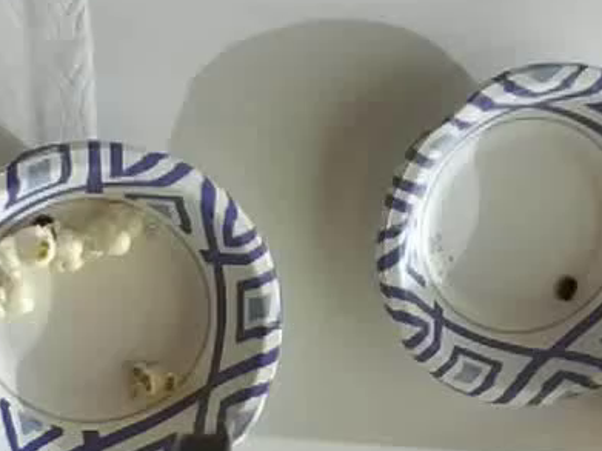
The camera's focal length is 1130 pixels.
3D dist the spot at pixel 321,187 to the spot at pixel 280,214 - 0.021 m
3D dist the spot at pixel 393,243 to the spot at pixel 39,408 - 0.168 m
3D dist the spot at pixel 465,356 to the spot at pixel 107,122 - 0.184 m
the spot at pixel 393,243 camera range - 0.473 m
